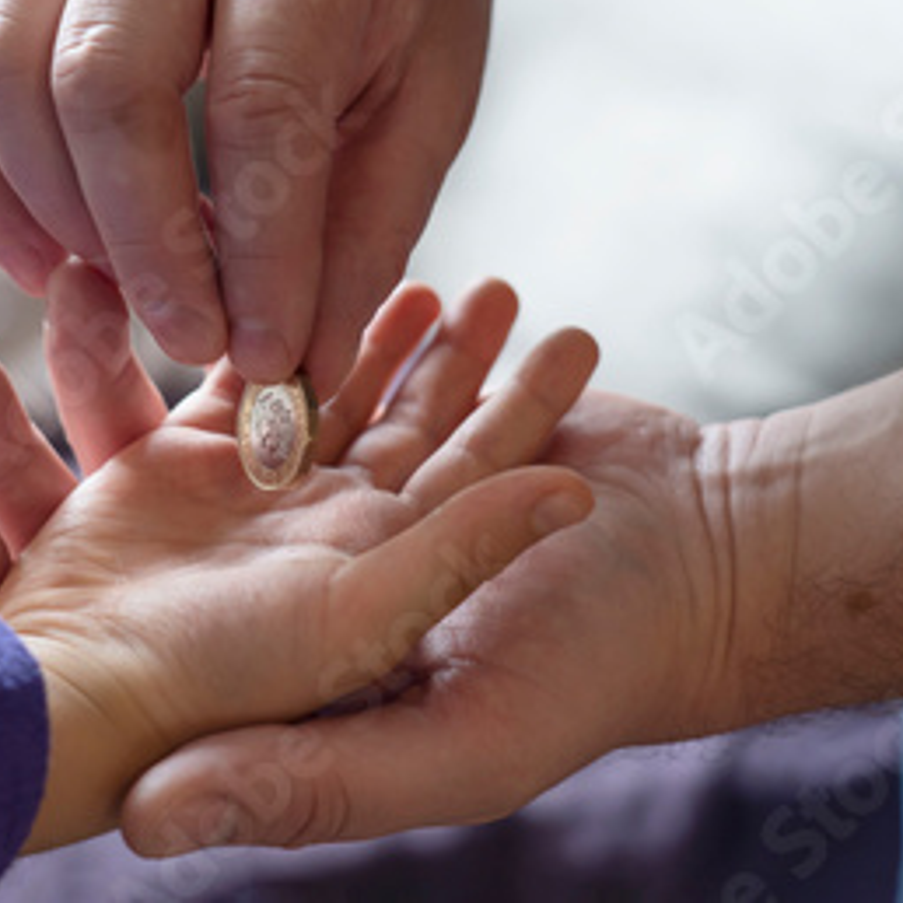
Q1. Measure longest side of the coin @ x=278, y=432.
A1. close to 2 centimeters

